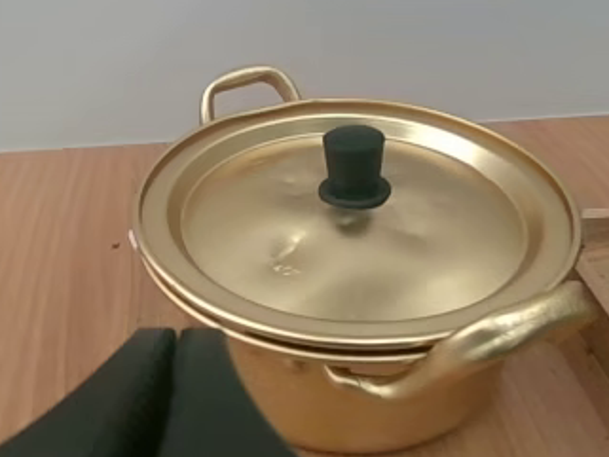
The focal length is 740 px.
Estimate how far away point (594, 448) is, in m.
0.273
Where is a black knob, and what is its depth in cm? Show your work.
Position in the image: (355, 165)
Edges: (354, 126), (354, 209)
Size in pixels = 209 - 126 = 83 px
Actual size ≈ 3.2 cm
Depth = focal length * actual size / size in pixels = 740 * 3.2 / 83 = 28.5 cm
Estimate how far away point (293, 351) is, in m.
0.226
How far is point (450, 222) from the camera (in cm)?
27.4
